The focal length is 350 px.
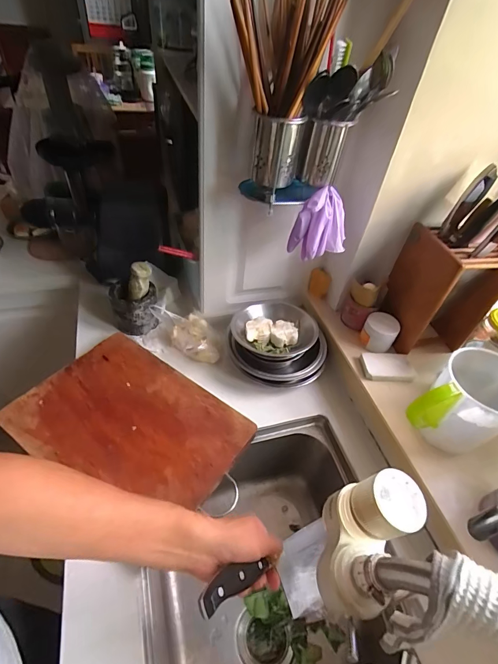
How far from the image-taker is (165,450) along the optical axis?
61.1 cm

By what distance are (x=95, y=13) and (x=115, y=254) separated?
65.37 inches

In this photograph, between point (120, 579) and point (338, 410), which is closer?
point (120, 579)

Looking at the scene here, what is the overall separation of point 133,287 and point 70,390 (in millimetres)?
242

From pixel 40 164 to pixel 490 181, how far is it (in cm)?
121.1

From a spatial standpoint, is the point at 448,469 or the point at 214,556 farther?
the point at 448,469

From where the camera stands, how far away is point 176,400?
2.227ft

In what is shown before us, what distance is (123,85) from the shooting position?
72.55 inches

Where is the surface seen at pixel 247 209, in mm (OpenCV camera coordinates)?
(-3, -238, 680)

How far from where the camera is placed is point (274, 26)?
1.731ft

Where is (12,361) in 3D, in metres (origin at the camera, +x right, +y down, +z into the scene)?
(-0.782, 0.099, 1.162)

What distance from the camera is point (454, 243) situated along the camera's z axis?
0.632 m

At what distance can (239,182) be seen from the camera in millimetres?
629

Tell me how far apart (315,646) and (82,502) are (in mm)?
576

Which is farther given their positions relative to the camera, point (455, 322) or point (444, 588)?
point (455, 322)

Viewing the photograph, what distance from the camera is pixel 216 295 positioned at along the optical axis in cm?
82.3

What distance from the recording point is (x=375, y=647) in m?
0.582

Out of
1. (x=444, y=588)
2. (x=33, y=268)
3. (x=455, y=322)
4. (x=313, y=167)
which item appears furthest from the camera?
(x=33, y=268)

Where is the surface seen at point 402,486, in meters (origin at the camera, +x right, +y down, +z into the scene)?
(0.149, 0.150, 0.340)

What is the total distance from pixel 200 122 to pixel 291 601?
712 mm

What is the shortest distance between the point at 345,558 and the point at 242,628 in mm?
455

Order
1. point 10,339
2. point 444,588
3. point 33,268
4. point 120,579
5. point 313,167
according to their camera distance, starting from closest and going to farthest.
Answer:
1. point 444,588
2. point 120,579
3. point 313,167
4. point 33,268
5. point 10,339

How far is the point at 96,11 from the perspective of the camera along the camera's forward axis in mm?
1760
